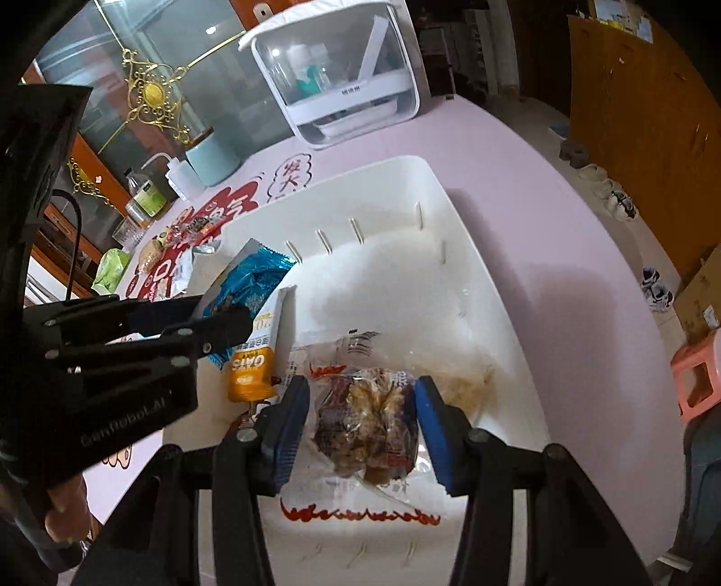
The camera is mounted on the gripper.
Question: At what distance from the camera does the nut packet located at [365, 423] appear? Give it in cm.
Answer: It's 10.3 cm away.

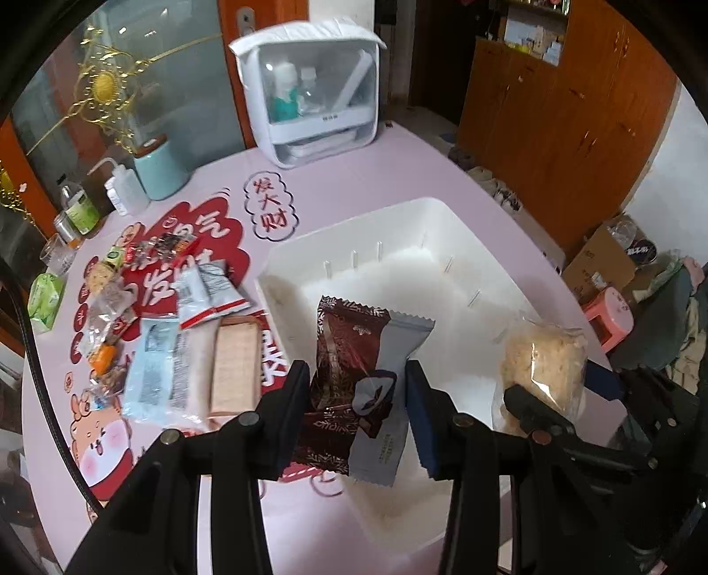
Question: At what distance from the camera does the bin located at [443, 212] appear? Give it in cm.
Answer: It's 32.3 cm away.

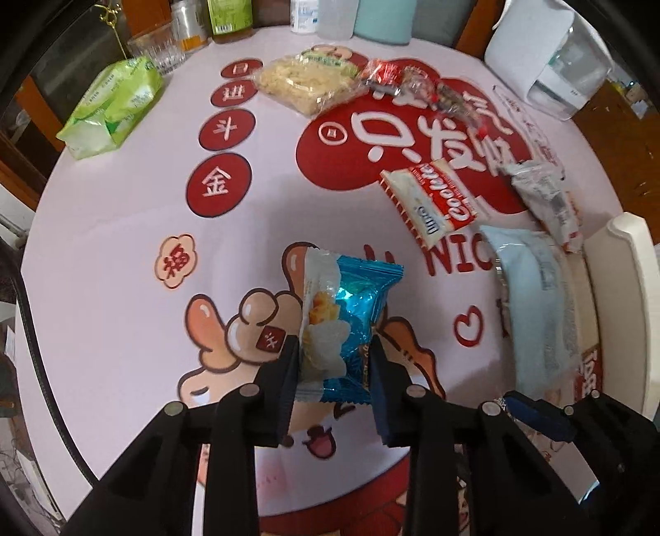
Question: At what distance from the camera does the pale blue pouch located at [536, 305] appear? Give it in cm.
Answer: It's 13.9 cm away.

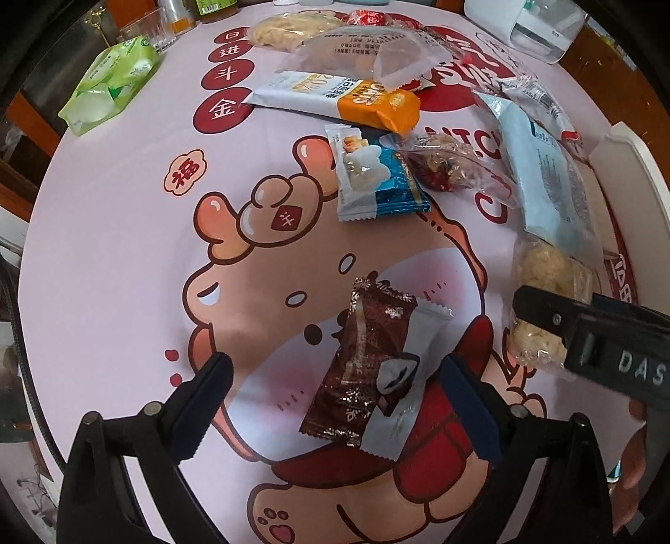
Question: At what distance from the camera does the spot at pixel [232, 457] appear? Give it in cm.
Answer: It's 11.0 cm away.

